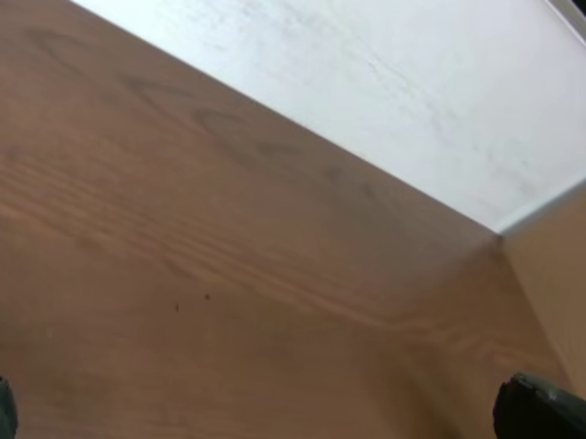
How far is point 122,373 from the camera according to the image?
37.6cm

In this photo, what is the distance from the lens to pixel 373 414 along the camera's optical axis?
545mm

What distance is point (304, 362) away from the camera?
519mm

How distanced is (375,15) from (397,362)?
452mm

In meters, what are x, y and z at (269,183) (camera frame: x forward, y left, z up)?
(0.663, 0.032, 0.046)

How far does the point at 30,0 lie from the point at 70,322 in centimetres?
38.5

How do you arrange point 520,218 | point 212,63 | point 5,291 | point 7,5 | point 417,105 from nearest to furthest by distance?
point 5,291 → point 7,5 → point 212,63 → point 417,105 → point 520,218

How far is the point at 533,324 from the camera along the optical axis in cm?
100.1

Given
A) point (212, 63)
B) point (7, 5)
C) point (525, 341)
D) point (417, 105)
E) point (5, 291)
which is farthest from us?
point (525, 341)

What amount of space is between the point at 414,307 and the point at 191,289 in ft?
1.240

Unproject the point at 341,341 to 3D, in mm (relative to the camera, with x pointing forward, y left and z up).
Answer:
(578, -53, -137)

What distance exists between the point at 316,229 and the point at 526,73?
0.443m

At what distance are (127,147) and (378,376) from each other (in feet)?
1.223

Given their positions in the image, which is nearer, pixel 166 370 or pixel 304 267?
pixel 166 370

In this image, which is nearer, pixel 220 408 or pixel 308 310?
pixel 220 408

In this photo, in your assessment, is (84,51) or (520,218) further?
(520,218)

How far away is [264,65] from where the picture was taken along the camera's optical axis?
2.366 feet

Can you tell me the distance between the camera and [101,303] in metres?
0.397

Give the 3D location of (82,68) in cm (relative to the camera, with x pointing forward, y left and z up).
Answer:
(54.2, 22.9, 16.4)

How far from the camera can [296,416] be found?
469 millimetres

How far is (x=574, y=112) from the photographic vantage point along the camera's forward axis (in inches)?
36.29

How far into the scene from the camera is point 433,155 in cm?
93.7

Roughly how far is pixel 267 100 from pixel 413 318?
377 millimetres
